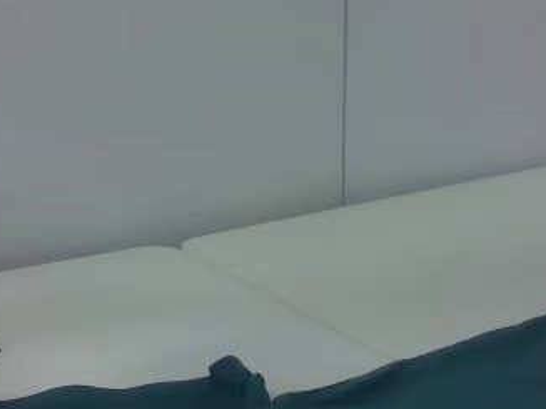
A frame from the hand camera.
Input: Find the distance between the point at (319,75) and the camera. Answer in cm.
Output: 99.2 centimeters.
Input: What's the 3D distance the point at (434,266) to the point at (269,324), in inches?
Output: 7.3 inches.
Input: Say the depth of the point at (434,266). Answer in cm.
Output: 85.6 centimeters.
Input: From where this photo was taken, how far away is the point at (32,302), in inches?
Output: 30.7 inches.
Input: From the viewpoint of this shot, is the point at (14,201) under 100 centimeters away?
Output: Yes.
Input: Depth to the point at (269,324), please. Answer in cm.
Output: 73.8 centimeters.
